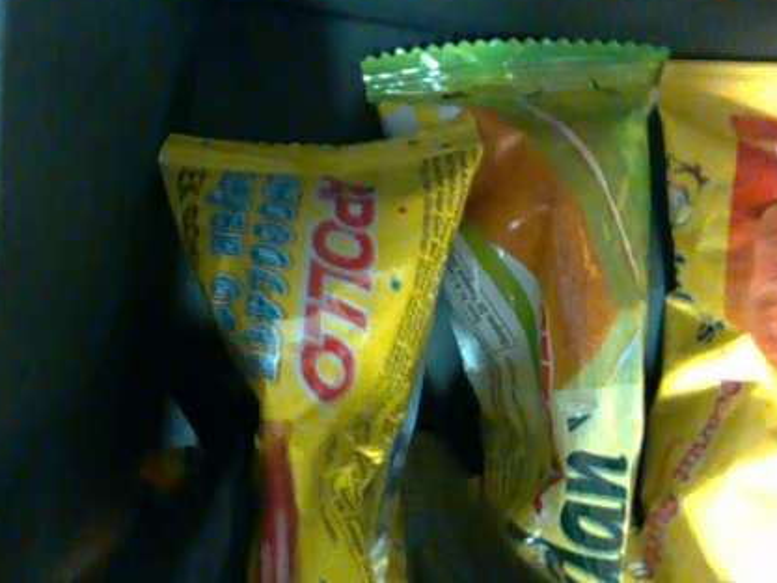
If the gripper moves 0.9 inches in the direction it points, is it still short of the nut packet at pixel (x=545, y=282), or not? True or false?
False
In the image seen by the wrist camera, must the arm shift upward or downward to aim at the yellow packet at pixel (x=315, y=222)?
Up
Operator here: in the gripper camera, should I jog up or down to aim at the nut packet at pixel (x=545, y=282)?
Up
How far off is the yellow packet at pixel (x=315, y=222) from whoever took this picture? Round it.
~3 inches
